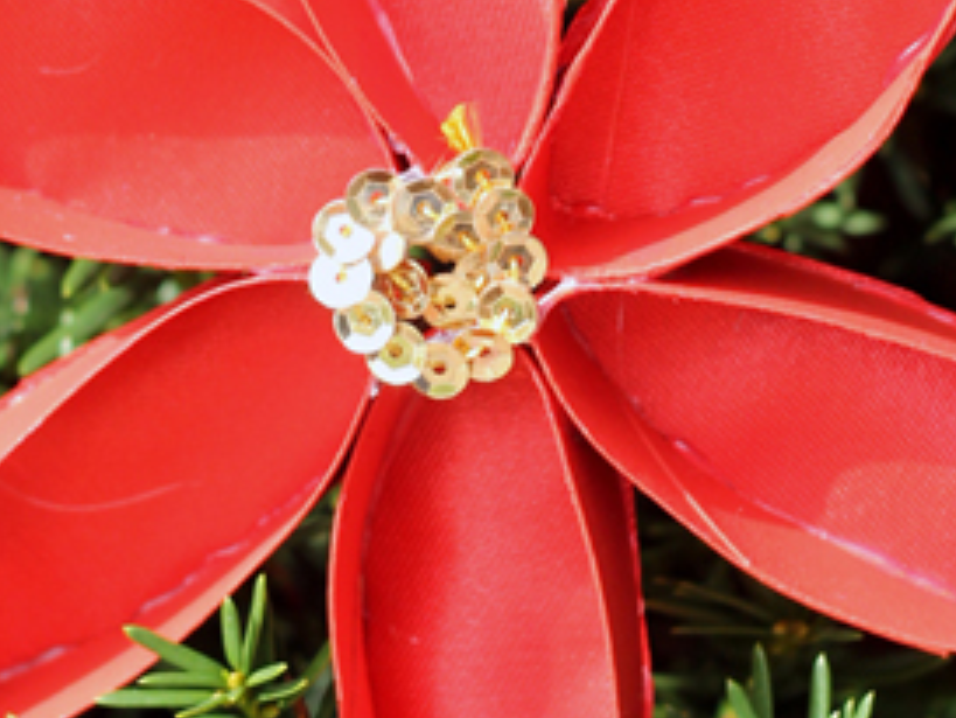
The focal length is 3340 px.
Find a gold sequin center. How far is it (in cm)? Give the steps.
Position in the image: (432, 267)
Opposite edges: (414, 387), (463, 106)
Apparent size = √((463 - 414)² + (387 - 106)²) = 285 px
Actual size ≈ 2.4 cm
Distance from the camera = focal length × actual size / apparent size = 3340 × 2.4 / 285 = 28.1 cm
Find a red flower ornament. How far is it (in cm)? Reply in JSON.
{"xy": [397, 295], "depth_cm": 28.1}
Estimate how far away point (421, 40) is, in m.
0.29
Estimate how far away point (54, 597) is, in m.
0.29
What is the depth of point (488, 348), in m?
0.28
